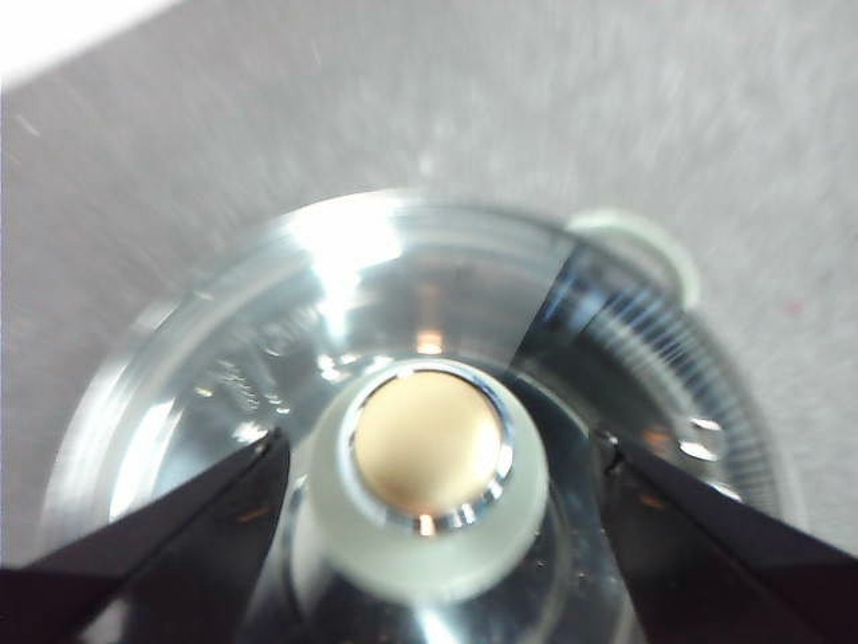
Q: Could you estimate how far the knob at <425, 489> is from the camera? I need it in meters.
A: roughly 0.155 meters
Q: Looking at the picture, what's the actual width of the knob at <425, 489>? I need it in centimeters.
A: roughly 3.9 centimeters
